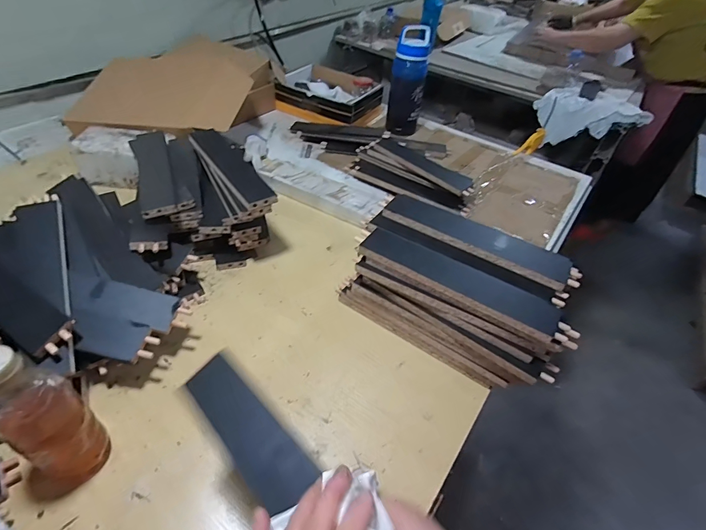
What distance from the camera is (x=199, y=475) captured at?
18.66 inches

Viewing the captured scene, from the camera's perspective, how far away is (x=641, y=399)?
1.63 meters

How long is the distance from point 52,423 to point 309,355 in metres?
0.33

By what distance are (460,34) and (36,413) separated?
2.37 m

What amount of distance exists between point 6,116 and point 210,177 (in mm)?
791

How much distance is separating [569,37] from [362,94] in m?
1.25

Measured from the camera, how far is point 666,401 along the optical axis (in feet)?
5.37

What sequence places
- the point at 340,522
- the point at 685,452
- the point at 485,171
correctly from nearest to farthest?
the point at 340,522
the point at 485,171
the point at 685,452

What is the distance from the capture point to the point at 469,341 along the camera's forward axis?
1.800 ft

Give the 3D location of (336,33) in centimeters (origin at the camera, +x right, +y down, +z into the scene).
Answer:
(-8.6, -117.2, 193.8)

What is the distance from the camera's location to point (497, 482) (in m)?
1.35

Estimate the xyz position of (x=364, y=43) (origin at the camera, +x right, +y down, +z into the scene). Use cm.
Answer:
(5.8, -111.3, 192.7)

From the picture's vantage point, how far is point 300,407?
1.781 feet

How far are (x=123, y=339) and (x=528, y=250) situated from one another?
59.6cm

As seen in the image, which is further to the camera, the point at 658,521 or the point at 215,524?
the point at 658,521

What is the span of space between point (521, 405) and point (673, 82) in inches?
62.27

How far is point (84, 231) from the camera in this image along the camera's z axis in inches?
24.50

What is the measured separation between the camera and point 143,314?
543 mm

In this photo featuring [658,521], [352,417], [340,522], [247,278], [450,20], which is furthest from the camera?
[450,20]

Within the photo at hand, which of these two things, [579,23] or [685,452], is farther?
[579,23]

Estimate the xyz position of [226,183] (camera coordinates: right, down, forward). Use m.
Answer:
(-0.232, -0.149, 0.697)

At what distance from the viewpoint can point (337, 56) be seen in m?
1.99

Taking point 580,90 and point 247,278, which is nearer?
point 247,278
